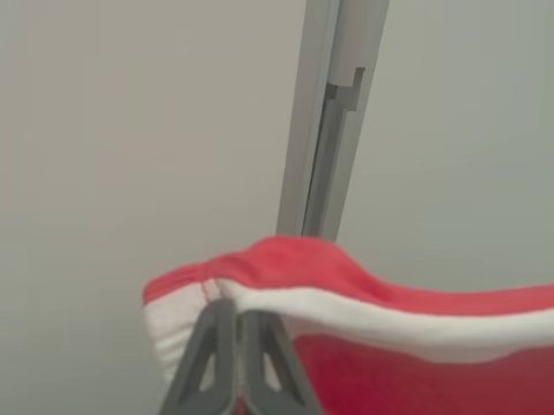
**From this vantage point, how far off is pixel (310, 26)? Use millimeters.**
403

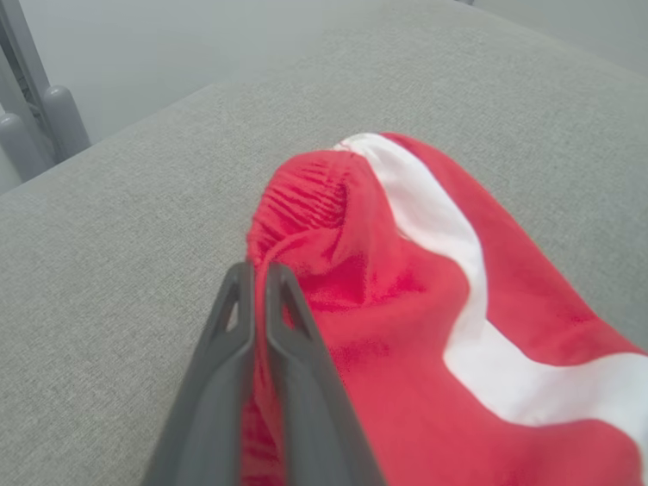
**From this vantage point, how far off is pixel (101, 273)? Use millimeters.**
224

